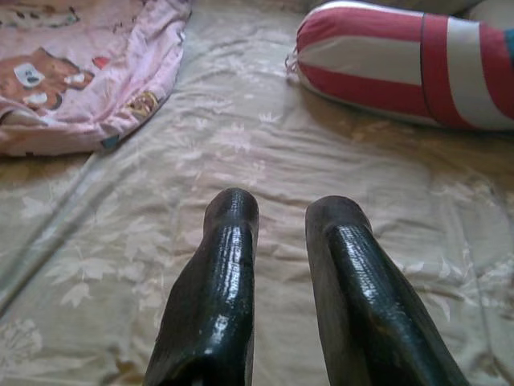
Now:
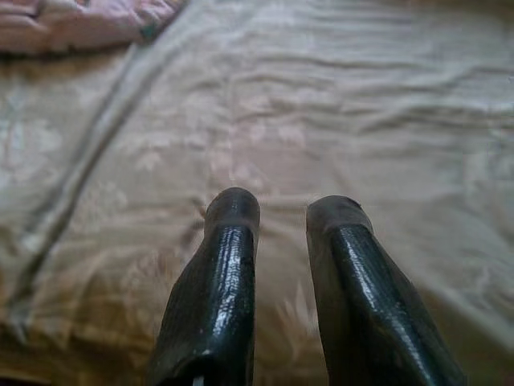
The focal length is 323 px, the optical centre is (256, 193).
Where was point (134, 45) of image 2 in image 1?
[94, 155]
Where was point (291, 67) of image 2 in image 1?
hidden
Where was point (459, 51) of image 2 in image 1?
[388, 200]
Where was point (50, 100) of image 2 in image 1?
out of view
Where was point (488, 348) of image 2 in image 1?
out of view
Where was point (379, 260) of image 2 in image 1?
on the gripper
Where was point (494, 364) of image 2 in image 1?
out of view
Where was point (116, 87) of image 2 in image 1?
[65, 201]
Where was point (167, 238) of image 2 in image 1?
out of view
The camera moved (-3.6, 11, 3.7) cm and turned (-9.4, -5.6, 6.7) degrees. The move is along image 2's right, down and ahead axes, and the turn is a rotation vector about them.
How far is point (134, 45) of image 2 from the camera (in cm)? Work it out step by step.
Match in image 1: (94, 155)
Lens distortion: small
With the camera's turn undone = (94, 155) rotated by (9.4, 5.6, -6.7) degrees = (122, 120)
Parallax in y = 120 - 45 = 75 px
Pixels from centre = 120 - 193 = -73 px
Depth = (focal length * move down - pixels from centre * move ahead) / parallax = (323 * 11 - (-73) * 3.7) / 75 = (3553 - (-270.1)) / 75 = 3823.1 / 75 = 51.0 cm
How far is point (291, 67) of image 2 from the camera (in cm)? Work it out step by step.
Match in image 1: hidden, so can't triangulate
Depth by eye ≈ 46.7 cm
